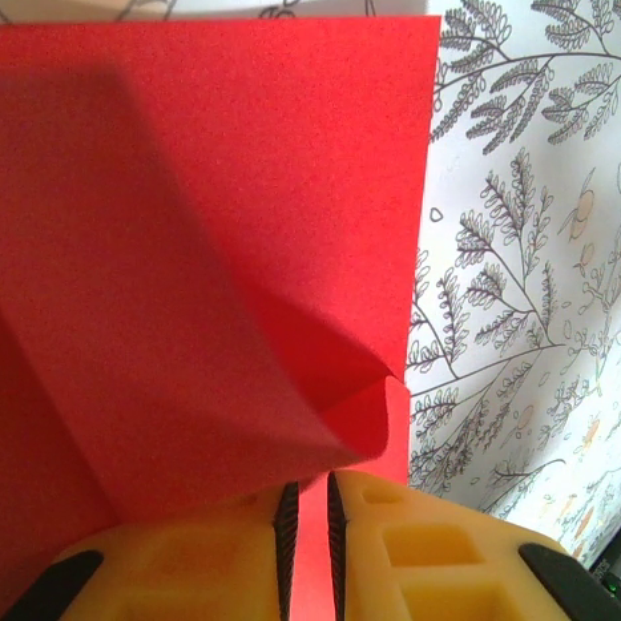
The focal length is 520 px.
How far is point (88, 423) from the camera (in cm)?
6.0
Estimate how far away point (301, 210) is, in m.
0.071
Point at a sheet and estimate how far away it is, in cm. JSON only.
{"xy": [136, 249], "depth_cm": 5.6}
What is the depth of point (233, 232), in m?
0.065
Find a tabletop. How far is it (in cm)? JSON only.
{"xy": [561, 249], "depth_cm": 13.8}
